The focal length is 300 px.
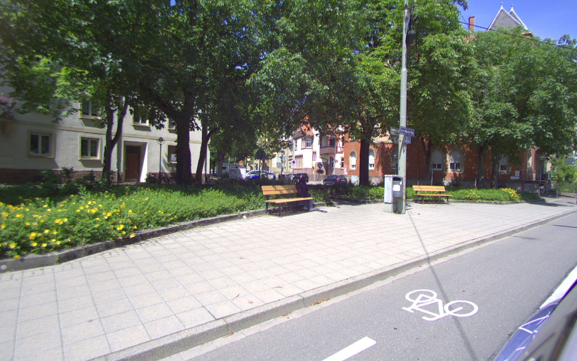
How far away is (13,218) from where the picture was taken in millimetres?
4030

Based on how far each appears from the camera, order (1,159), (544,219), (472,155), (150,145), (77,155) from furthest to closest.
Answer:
1. (472,155)
2. (150,145)
3. (77,155)
4. (1,159)
5. (544,219)

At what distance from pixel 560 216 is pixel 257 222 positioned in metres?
13.5

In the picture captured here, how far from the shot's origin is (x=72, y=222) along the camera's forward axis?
4.72m

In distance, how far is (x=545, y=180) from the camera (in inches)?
1279

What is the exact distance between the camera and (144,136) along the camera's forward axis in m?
25.9

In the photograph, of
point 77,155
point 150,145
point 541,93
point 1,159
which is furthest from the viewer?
point 150,145

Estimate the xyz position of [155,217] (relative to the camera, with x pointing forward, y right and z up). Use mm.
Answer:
(6010, -2640, -707)

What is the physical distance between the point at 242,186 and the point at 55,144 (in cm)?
1819

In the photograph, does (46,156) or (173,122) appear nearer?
(173,122)

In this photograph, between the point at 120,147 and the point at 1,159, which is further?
the point at 120,147

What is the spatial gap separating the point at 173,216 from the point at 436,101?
13211mm

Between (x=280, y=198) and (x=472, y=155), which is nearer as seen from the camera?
(x=280, y=198)

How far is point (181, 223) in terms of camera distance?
6.44m

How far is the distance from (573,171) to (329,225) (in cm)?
4311

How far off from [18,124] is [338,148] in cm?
4458

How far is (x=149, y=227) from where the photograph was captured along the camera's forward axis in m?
5.86

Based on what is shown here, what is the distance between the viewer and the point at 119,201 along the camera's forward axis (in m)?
6.20

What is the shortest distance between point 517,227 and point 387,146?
27.8 m

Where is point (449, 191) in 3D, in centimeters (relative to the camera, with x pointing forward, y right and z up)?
(1675, 882, -57)

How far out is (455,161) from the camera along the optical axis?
35.7m

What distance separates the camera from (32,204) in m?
5.69

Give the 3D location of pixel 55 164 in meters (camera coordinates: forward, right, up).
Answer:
(21.23, -16.47, 1.10)
